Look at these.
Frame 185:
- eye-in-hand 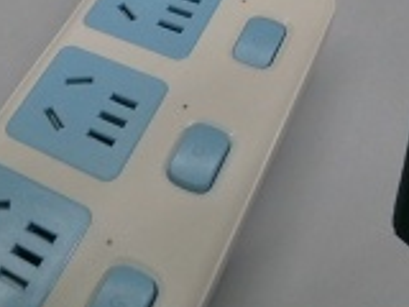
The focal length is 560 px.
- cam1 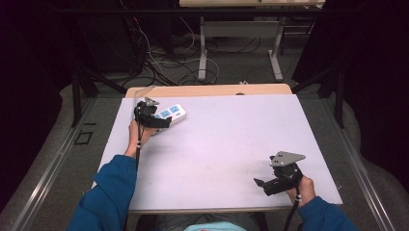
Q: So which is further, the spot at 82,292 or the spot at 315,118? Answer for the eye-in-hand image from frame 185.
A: spot at 315,118
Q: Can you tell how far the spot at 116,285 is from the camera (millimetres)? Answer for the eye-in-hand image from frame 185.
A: 123
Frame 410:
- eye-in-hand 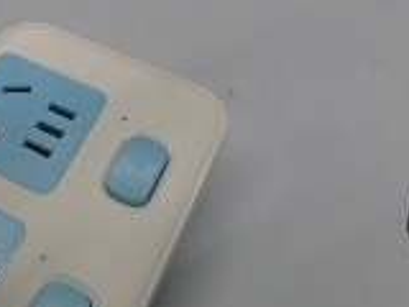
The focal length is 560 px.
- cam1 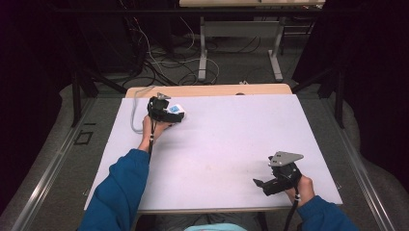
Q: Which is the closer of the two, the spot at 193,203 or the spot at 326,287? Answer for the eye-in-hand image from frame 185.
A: spot at 193,203
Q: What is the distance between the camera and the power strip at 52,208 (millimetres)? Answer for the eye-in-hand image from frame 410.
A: 128
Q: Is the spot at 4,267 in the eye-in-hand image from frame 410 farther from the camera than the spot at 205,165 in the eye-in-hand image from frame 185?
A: No.
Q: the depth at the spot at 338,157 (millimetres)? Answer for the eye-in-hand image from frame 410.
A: 183
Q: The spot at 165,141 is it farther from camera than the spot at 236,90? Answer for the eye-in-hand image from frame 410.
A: No.
